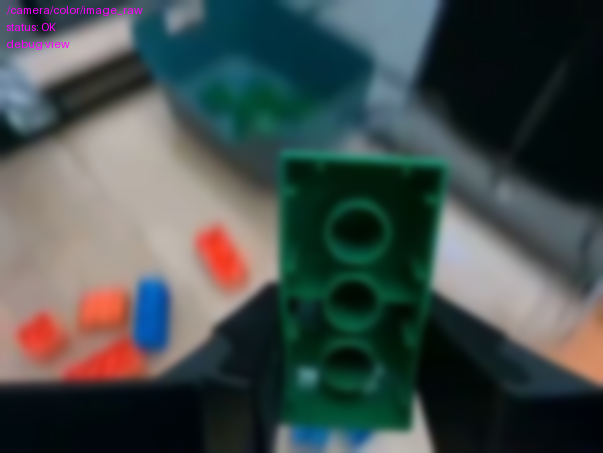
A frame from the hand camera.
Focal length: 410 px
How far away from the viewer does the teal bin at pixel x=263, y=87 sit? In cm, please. 59.0
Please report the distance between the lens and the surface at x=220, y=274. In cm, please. 41.7
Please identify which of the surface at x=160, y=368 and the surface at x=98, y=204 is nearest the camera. surface at x=160, y=368
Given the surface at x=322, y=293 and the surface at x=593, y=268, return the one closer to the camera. surface at x=322, y=293
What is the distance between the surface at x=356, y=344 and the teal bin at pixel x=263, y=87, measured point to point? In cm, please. 55.0
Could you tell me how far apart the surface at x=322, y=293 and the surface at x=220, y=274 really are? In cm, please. 33.8
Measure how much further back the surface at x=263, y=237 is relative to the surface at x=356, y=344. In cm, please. 37.1
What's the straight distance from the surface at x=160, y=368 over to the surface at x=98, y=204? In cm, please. 21.1
